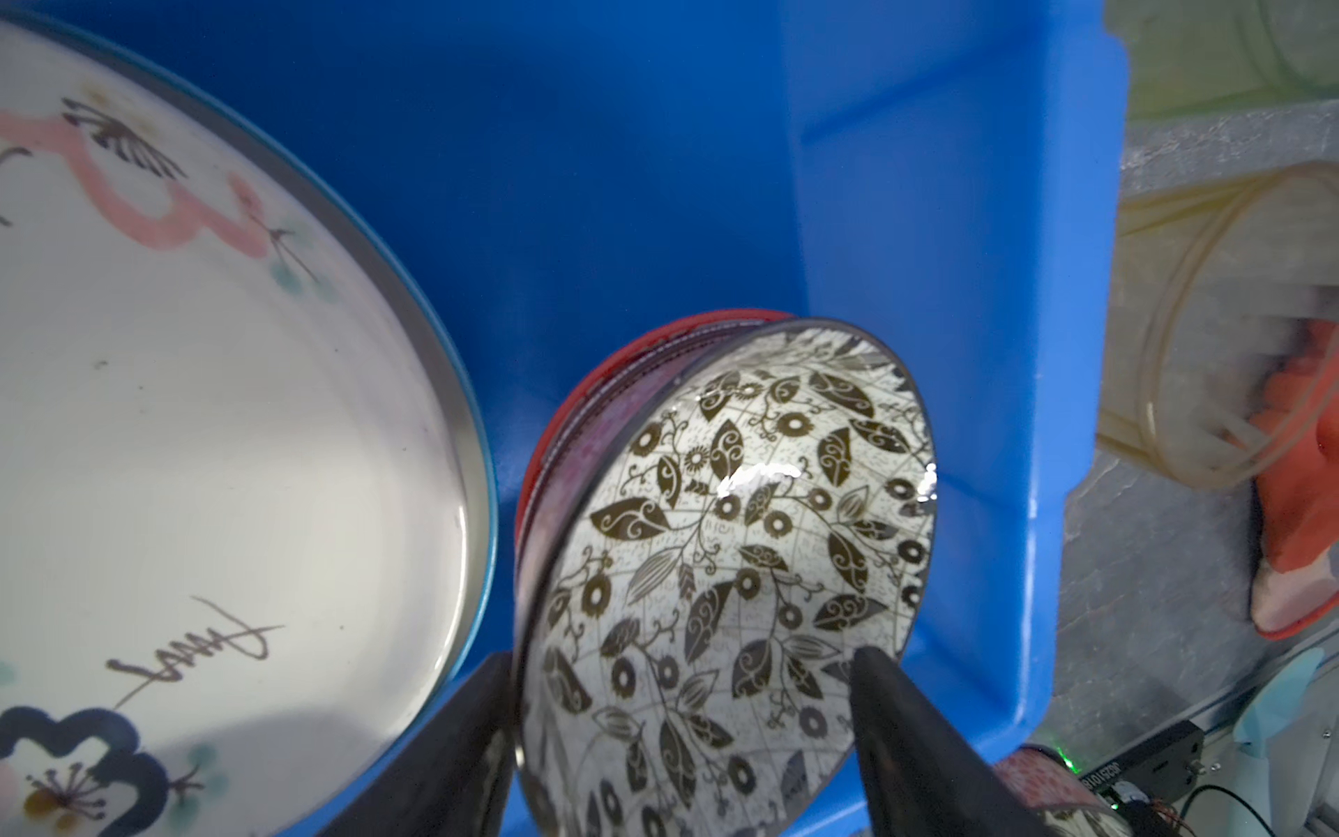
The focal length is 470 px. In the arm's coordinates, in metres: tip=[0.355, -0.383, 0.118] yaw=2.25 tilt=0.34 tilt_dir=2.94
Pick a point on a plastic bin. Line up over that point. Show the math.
Plastic bin: pixel (588, 158)
Where the gripper would land: (635, 567)
Error right in the image ≈ -0.002 m
Error up in the image ≈ 0.109 m
Image right, in the arm's axes = (cos(yaw), sin(yaw)) = (cos(2.25), sin(2.25)) = (-0.628, 0.778)
Image up, in the arm's axes = (-sin(yaw), cos(yaw)) = (-0.778, -0.628)
Move = error right × image right + error up × image up = -0.002 × (-0.628, 0.778) + 0.109 × (-0.778, -0.628) = (-0.084, -0.070) m
Target = tip + move = (0.355, -0.383) + (-0.084, -0.070) = (0.271, -0.453) m
Length of the move = √((-0.084)² + (-0.070)²) = 0.109 m
Lined up before moving (within 0.02 m)? 0.109 ≥ 0.02, so no
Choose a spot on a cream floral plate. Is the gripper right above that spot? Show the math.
Cream floral plate: pixel (248, 501)
Where the gripper would land: (635, 567)
Error right in the image ≈ -0.098 m
Error up in the image ≈ 0.020 m
Image right, in the arm's axes = (cos(yaw), sin(yaw)) = (cos(2.25), sin(2.25)) = (-0.628, 0.778)
Image up, in the arm's axes = (-sin(yaw), cos(yaw)) = (-0.778, -0.628)
Move = error right × image right + error up × image up = -0.098 × (-0.628, 0.778) + 0.020 × (-0.778, -0.628) = (0.046, -0.089) m
Target = tip + move = (0.355, -0.383) + (0.046, -0.089) = (0.401, -0.472) m
Length of the move = √(0.046² + (-0.089)²) = 0.100 m
Lined up (within 0.02 m)? 0.100 ≥ 0.02, so no
